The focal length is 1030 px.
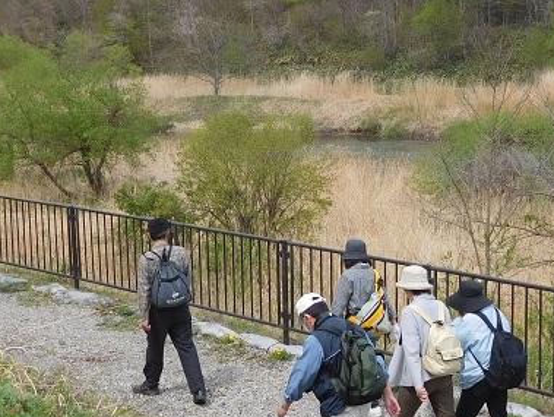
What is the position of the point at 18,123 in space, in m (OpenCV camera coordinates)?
(-5.23, -1.73, 21.17)

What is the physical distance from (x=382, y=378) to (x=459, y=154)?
1116 centimetres

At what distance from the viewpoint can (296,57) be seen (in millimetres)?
72537

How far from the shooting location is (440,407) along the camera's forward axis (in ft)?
22.4

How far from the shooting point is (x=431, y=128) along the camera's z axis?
125 feet

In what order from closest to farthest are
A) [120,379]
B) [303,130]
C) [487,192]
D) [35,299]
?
1. [120,379]
2. [35,299]
3. [487,192]
4. [303,130]

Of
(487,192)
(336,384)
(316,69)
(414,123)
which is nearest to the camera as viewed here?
(336,384)

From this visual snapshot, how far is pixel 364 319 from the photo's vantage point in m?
7.78

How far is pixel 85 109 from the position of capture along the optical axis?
2132 cm

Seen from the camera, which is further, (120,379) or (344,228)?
(344,228)

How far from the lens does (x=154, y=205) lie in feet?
53.9

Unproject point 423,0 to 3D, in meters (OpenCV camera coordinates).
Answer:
(10.69, -15.17, 74.35)

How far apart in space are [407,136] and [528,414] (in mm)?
31202

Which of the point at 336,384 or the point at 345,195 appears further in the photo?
the point at 345,195

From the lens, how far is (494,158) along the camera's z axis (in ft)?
49.5

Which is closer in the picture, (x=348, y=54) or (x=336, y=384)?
(x=336, y=384)

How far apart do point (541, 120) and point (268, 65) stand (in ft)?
164

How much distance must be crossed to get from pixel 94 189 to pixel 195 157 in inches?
250

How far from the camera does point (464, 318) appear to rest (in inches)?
273

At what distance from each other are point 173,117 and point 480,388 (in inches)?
1373

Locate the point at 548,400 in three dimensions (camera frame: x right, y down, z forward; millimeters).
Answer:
(2375, 1669, 8958)

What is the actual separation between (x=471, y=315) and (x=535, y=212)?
34.9ft

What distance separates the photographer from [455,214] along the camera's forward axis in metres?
16.1
